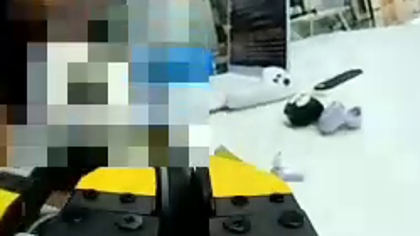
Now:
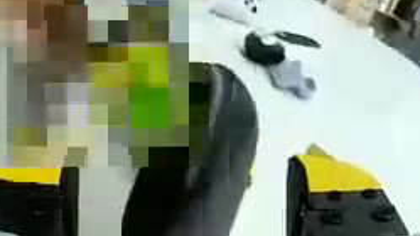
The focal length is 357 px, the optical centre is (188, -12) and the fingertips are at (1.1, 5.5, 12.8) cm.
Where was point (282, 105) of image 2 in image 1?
[337, 147]
